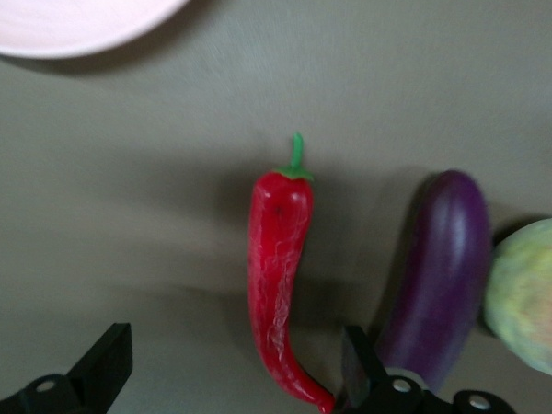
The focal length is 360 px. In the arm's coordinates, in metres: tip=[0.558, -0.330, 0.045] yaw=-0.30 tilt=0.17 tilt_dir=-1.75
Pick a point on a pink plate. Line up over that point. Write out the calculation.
Pink plate: at (64, 9)
Going straight down, the gripper lands at: (241, 279)
Offset right in the picture ≈ -0.080 m
Offset up in the picture ≈ 0.148 m
Picture right, in the arm's axes = (cos(yaw), sin(yaw)) = (cos(-0.30), sin(-0.30)) = (0.955, -0.296)
Picture up, in the arm's axes = (-sin(yaw), cos(yaw)) = (0.296, 0.955)
Move = offset right × picture right + offset up × picture up = -0.080 × (0.955, -0.296) + 0.148 × (0.296, 0.955) = (-0.033, 0.165) m
New position = tip + move = (0.558, -0.330) + (-0.033, 0.165) = (0.525, -0.165) m
Distance to move = √((-0.033)² + 0.165²) = 0.168 m
Already lined up (within 0.02 m)? 0.168 ≥ 0.02, so no
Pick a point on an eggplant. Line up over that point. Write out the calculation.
Eggplant: at (442, 276)
Going straight down, the gripper lands at: (241, 279)
Offset right in the picture ≈ 0.102 m
Offset up in the picture ≈ 0.016 m
Picture right, in the arm's axes = (cos(yaw), sin(yaw)) = (cos(-0.30), sin(-0.30)) = (0.955, -0.296)
Picture up, in the arm's axes = (-sin(yaw), cos(yaw)) = (0.296, 0.955)
Move = offset right × picture right + offset up × picture up = 0.102 × (0.955, -0.296) + 0.016 × (0.296, 0.955) = (0.102, -0.015) m
New position = tip + move = (0.558, -0.330) + (0.102, -0.015) = (0.660, -0.345) m
Distance to move = √(0.102² + (-0.015)²) = 0.103 m
Already lined up (within 0.02 m)? 0.103 ≥ 0.02, so no
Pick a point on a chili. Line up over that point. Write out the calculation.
Chili: at (278, 276)
Going straight down, the gripper lands at: (241, 279)
Offset right in the picture ≈ 0.020 m
Offset up in the picture ≈ 0.017 m
Picture right, in the arm's axes = (cos(yaw), sin(yaw)) = (cos(-0.30), sin(-0.30)) = (0.955, -0.296)
Picture up, in the arm's axes = (-sin(yaw), cos(yaw)) = (0.296, 0.955)
Move = offset right × picture right + offset up × picture up = 0.020 × (0.955, -0.296) + 0.017 × (0.296, 0.955) = (0.024, 0.010) m
New position = tip + move = (0.558, -0.330) + (0.024, 0.010) = (0.582, -0.320) m
Distance to move = √(0.024² + 0.010²) = 0.026 m
Already lined up (within 0.02 m)? 0.026 ≥ 0.02, so no
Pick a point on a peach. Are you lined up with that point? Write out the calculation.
Peach: at (524, 294)
Going straight down, the gripper lands at: (241, 279)
Offset right in the picture ≈ 0.138 m
Offset up in the picture ≈ 0.010 m, ignoring height (the point only appears below the landing spot because of the viewpoint)
Picture right, in the arm's axes = (cos(yaw), sin(yaw)) = (cos(-0.30), sin(-0.30)) = (0.955, -0.296)
Picture up, in the arm's axes = (-sin(yaw), cos(yaw)) = (0.296, 0.955)
Move = offset right × picture right + offset up × picture up = 0.138 × (0.955, -0.296) + 0.010 × (0.296, 0.955) = (0.135, -0.031) m
New position = tip + move = (0.558, -0.330) + (0.135, -0.031) = (0.693, -0.361) m
Distance to move = √(0.135² + (-0.031)²) = 0.139 m
Lined up (within 0.02 m)? 0.139 ≥ 0.02, so no
